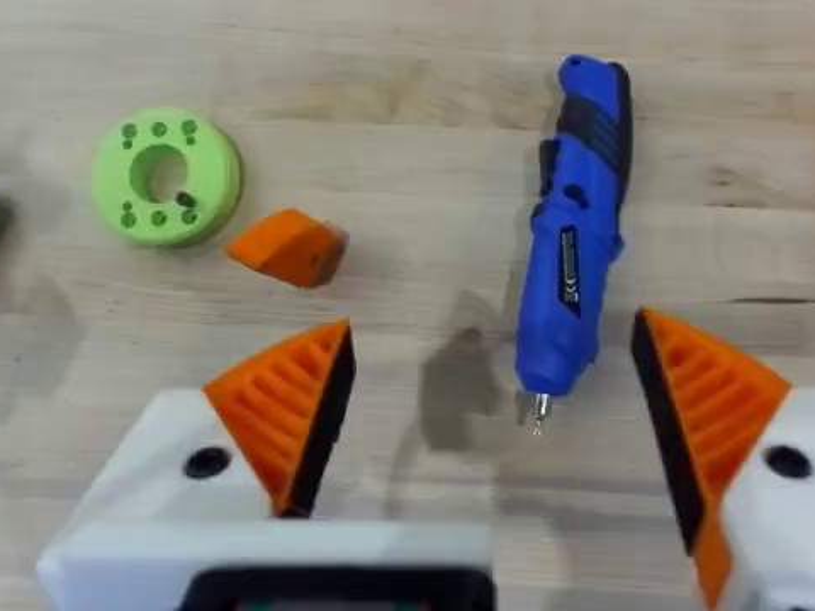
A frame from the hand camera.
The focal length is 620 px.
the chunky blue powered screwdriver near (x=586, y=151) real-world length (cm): 20
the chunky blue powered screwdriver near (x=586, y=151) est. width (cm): 5
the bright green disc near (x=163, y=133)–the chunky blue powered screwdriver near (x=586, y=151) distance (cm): 27
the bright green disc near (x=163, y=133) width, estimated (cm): 9
